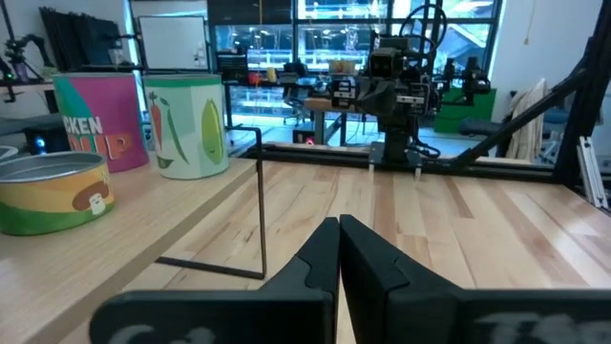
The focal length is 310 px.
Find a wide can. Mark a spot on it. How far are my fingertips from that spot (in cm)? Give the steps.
Where the fingertips would meet: at (337, 229), depth ≈ 11.0 cm
Wide can: at (185, 96), depth ≈ 23.8 cm
Ahead = object depth - fingertip depth = 23.8 - 11.0 = 12.8 cm
Right of the fingertips ≈ -10.5 cm
Down from the fingertips ≈ -8.0 cm
Distance = √(ahead² + right² + down²) = √(12.8² + (-10.5)² + (-8.0)²) = 18.4 cm
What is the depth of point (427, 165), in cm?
72.6
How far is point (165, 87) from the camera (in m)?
0.234
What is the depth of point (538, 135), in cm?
231.4
